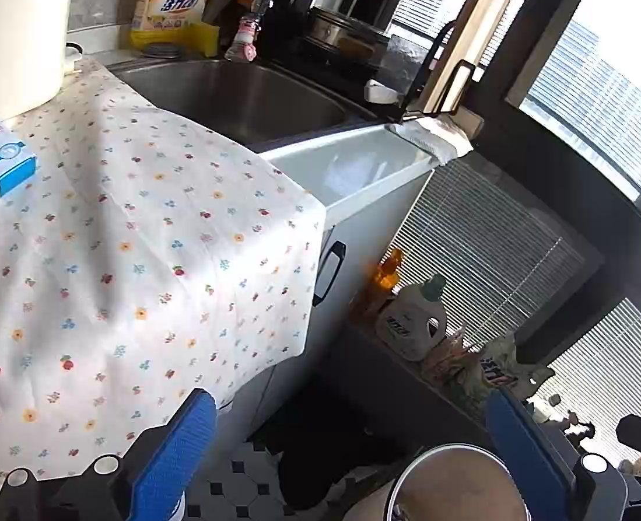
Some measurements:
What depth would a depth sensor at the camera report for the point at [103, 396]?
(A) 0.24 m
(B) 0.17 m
B
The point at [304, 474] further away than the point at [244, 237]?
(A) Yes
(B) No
A
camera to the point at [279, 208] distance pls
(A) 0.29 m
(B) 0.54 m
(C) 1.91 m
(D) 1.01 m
A
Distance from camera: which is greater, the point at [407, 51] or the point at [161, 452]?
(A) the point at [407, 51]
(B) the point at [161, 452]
A
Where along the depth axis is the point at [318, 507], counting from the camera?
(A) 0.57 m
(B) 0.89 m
B
